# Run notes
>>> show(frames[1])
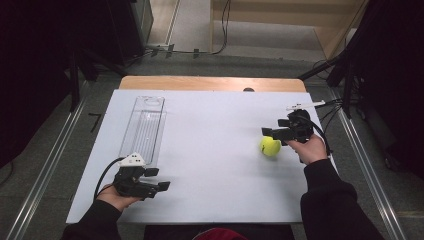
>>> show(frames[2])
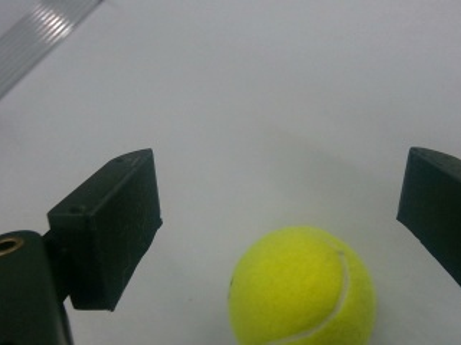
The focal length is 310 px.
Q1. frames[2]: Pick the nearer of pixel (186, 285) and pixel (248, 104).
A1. pixel (186, 285)

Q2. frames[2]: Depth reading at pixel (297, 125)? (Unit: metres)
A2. 0.224 m

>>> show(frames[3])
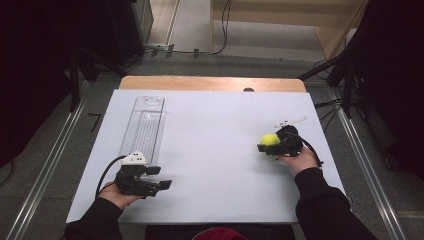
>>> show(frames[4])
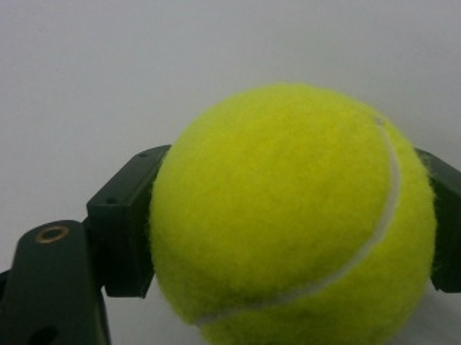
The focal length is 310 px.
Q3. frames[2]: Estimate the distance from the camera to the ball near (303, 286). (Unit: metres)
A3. 0.117 m

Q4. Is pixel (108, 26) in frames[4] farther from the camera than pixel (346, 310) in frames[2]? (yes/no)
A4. yes

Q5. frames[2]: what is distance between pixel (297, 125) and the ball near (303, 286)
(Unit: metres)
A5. 0.133 m

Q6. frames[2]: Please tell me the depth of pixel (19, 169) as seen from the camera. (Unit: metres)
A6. 0.294 m

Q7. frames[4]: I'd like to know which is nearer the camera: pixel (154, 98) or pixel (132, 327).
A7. pixel (132, 327)

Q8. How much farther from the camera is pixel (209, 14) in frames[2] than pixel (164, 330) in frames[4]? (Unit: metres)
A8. 0.192 m

